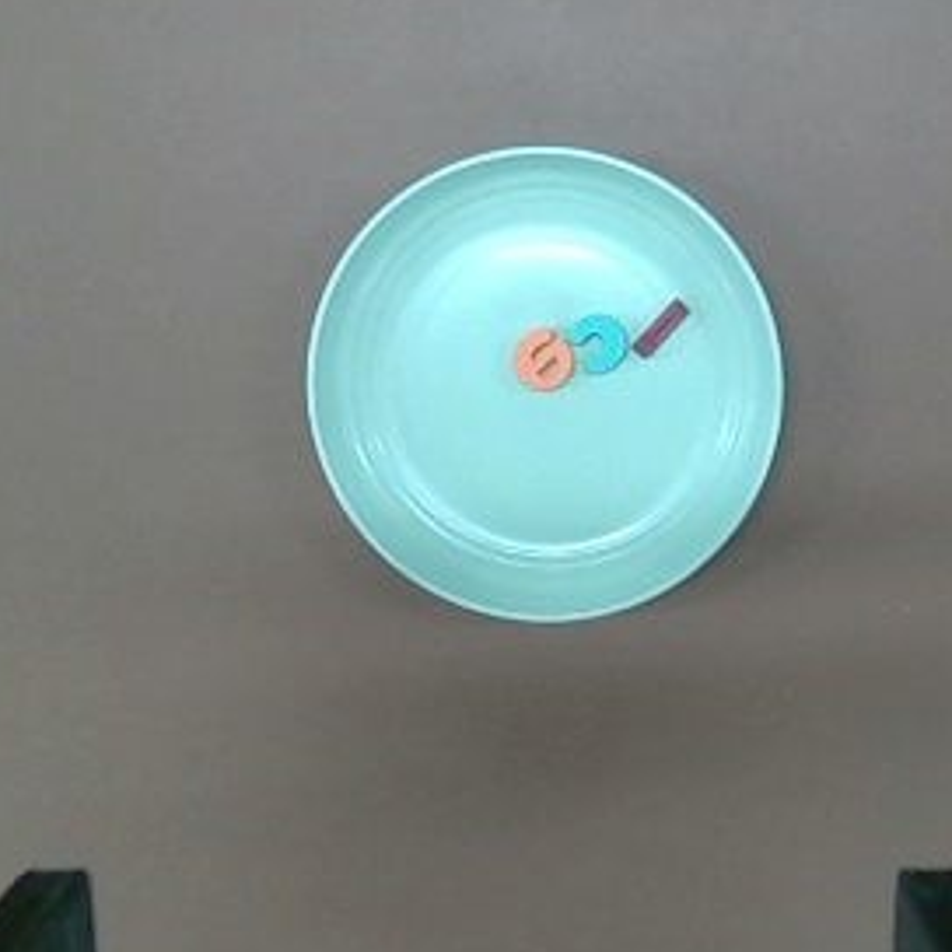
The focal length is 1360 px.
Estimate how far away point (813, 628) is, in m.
0.593
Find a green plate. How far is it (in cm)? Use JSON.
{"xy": [561, 502], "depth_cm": 58.3}
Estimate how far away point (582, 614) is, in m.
0.574
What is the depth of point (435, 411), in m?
0.581
